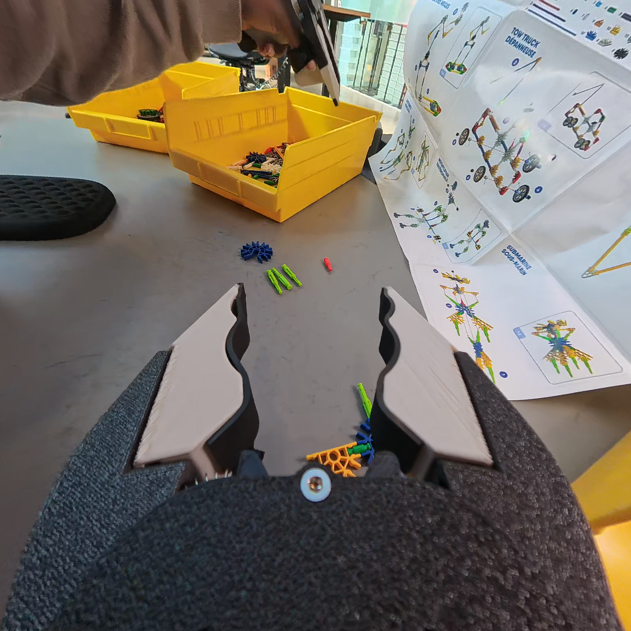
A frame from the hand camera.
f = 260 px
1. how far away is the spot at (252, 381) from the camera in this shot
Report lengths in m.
0.218
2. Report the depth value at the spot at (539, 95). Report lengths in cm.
28.1
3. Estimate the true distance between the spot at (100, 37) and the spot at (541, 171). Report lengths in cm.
47.9
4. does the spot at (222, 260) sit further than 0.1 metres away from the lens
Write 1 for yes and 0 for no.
1
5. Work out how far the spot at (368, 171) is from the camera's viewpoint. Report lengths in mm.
554
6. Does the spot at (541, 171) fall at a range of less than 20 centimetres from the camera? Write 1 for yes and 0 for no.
0
